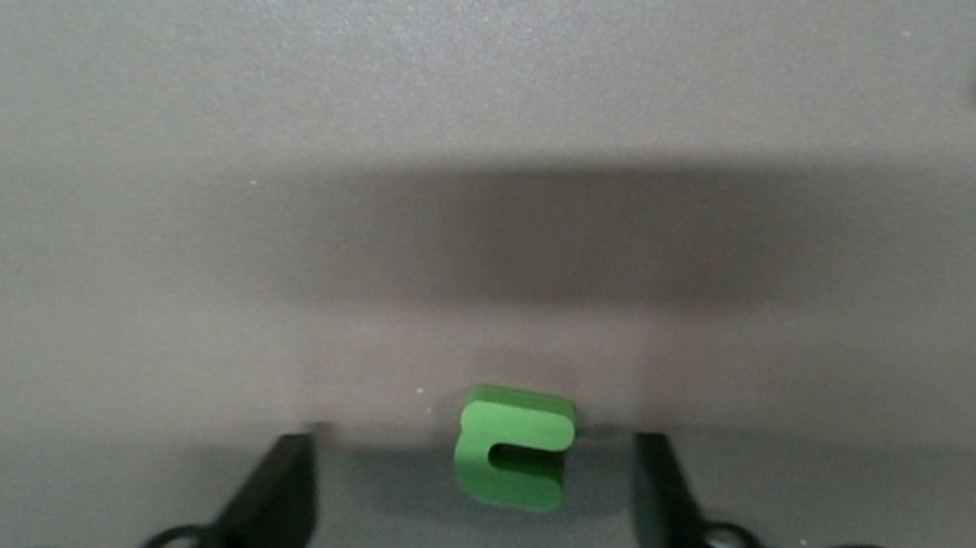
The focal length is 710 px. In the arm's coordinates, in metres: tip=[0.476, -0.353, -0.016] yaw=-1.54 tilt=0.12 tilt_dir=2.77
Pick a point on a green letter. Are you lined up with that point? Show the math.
Green letter: pixel (516, 448)
Where the gripper would land: (472, 461)
Error right in the image ≈ 0.010 m
Error up in the image ≈ 0.008 m
Image right, in the arm's axes = (cos(yaw), sin(yaw)) = (cos(-1.54), sin(-1.54)) = (0.031, -1.000)
Image up, in the arm's axes = (-sin(yaw), cos(yaw)) = (1.000, 0.031)
Move = error right * image right + error up * image up = 0.010 * (0.031, -1.000) + 0.008 * (1.000, 0.031) = (0.008, -0.010) m
Target = tip + move = (0.476, -0.353) + (0.008, -0.010) = (0.484, -0.363) m
Length of the move = sqrt(0.008^2 + (-0.010)^2) = 0.013 m
Lined up (within 0.02 m)? 0.013 < 0.02, so yes
